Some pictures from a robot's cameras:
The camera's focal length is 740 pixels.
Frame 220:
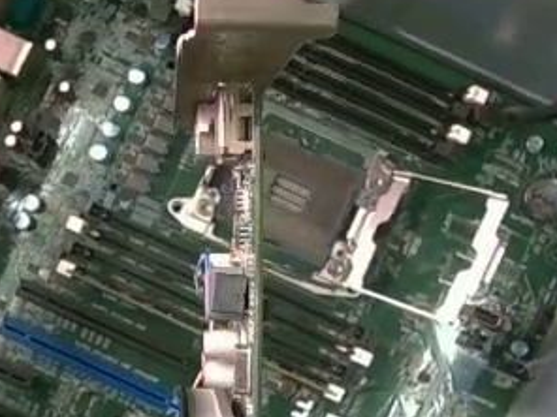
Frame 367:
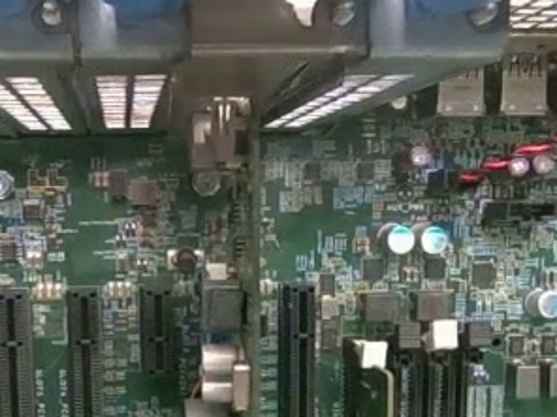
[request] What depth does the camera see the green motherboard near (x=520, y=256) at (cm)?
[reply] 23.3 centimetres
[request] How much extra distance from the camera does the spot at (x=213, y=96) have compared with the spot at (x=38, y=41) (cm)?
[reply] 4.7 centimetres
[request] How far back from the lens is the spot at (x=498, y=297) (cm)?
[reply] 23.1 centimetres
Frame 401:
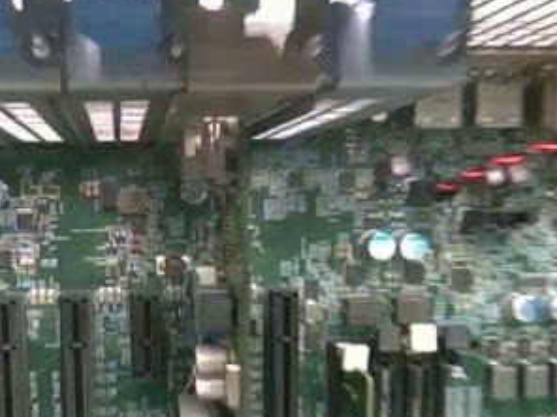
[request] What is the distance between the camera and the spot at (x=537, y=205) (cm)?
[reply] 24.3 centimetres
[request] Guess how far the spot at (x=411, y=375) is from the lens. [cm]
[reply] 23.0 centimetres
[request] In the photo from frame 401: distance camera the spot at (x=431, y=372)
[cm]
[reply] 23.0 centimetres
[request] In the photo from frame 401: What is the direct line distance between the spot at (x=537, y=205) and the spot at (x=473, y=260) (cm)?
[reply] 2.6 centimetres
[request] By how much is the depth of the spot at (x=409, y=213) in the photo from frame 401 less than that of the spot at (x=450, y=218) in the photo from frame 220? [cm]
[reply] 14.3 centimetres
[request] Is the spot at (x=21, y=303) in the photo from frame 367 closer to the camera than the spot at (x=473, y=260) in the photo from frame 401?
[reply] yep
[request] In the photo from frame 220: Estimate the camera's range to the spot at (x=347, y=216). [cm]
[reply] 37.1 centimetres
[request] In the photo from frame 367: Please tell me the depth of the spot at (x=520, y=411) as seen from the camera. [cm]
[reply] 23.3 centimetres
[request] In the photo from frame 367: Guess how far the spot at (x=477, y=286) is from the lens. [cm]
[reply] 23.0 centimetres
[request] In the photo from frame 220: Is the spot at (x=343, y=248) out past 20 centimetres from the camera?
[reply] yep
